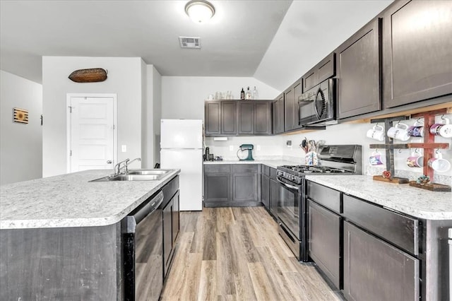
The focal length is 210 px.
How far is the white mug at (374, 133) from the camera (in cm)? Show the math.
Opposite edges: (366, 132), (384, 132)
Actual span ~ 16.1 cm
Apparent span = 384 - 366 = 18 px
Distance = focal length * actual span / apparent span = 210 * 16.1 / 18 = 187.8 cm
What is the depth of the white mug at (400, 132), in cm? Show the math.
Opposite edges: (387, 135), (409, 135)
Actual span ~ 17.5 cm
Apparent span = 409 - 387 = 22 px
Distance = focal length * actual span / apparent span = 210 * 17.5 / 22 = 167.0 cm
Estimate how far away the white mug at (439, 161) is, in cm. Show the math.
Opposite edges: (434, 152), (449, 169)
Actual span ~ 14.7 cm
Apparent span = sqrt((449 - 434)**2 + (169 - 152)**2) = 23 px
Distance = focal length * actual span / apparent span = 210 * 14.7 / 23 = 134.2 cm
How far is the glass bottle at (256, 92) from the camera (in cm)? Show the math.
Opposite edges: (255, 85), (255, 99)
Actual span ~ 30.5 cm
Apparent span = 99 - 85 = 14 px
Distance = focal length * actual span / apparent span = 210 * 30.5 / 14 = 457.5 cm
